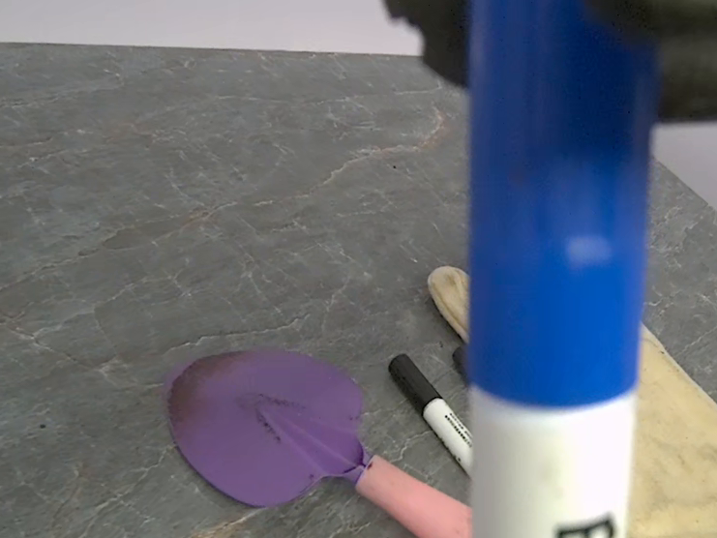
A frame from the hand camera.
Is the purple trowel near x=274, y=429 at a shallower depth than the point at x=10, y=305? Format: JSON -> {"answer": true}
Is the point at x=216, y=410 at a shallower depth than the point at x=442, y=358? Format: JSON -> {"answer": true}
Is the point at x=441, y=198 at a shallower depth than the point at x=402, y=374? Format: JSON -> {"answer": false}
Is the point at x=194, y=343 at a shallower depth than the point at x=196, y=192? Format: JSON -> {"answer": true}
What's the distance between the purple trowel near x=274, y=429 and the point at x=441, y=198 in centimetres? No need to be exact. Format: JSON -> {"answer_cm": 26}
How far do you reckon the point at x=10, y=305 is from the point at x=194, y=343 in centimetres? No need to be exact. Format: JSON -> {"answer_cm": 8}
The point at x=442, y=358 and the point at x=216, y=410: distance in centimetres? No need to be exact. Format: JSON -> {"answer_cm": 13}
